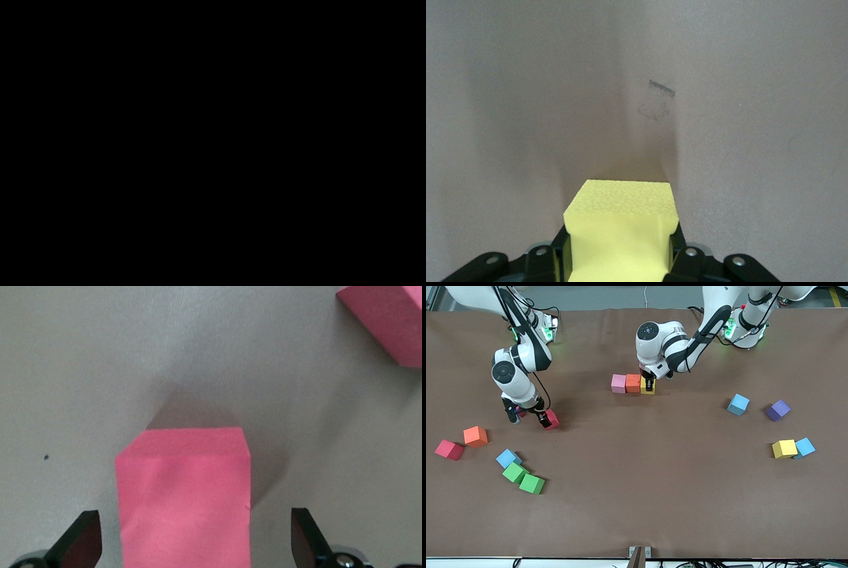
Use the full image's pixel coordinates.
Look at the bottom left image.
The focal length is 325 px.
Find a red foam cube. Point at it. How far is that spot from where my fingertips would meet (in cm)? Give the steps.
Where the fingertips would meet: pixel (196, 515), depth ≈ 16.4 cm
Red foam cube: pixel (184, 504), depth ≈ 14.0 cm
Forward = object depth - fingertip depth = 14.0 - 16.4 = -2.4 cm
Right of the fingertips ≈ -0.4 cm
Down from the fingertips ≈ -1.3 cm
Total distance = sqrt(forward^2 + right^2 + down^2) = sqrt((-2.4)^2 + (-0.4)^2 + (-1.3)^2) = 2.8 cm
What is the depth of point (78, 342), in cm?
19.1
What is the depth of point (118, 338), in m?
0.191
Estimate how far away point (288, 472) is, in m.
0.200
